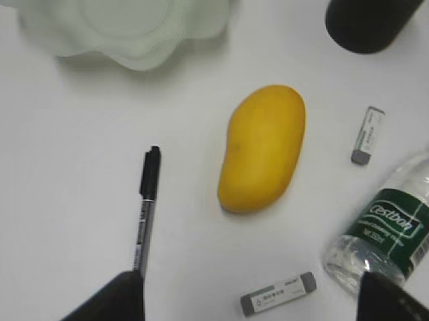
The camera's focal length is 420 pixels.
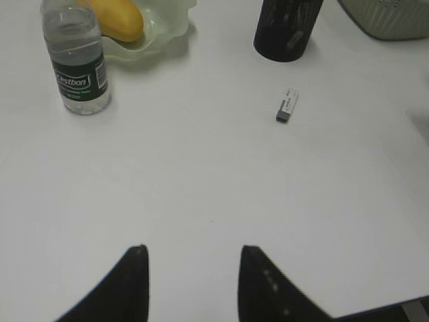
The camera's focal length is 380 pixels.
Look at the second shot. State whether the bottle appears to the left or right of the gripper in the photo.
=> Left.
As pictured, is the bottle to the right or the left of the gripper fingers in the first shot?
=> Right.
